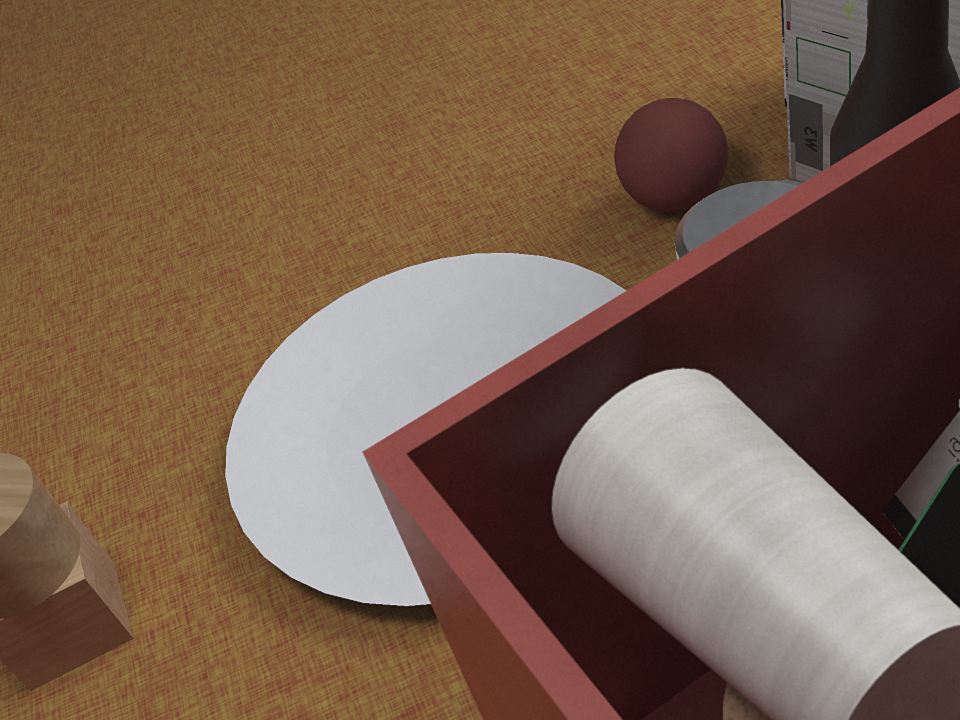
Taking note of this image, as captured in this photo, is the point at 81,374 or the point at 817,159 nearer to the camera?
the point at 817,159

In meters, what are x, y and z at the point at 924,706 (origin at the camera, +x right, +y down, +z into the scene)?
(0.102, 0.080, 0.264)

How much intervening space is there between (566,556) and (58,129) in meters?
0.733

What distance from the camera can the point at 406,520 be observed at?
1.036ft

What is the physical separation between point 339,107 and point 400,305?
26.3 centimetres

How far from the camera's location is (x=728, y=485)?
0.287 m

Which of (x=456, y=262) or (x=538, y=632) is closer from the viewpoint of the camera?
(x=538, y=632)

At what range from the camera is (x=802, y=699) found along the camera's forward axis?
258 mm

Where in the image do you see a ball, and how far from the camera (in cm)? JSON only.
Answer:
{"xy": [671, 154], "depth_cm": 66.0}

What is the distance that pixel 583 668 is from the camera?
0.431 m

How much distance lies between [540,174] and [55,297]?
1.126 feet

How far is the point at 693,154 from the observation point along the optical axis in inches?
25.99

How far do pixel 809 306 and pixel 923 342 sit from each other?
0.260 feet

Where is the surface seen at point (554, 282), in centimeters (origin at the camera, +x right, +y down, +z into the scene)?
(4.3, -4.5, 66.5)

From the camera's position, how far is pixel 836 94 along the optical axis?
2.088ft

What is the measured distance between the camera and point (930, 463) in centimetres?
43.5

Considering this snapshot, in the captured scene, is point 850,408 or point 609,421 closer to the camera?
point 609,421

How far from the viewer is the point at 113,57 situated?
3.372ft
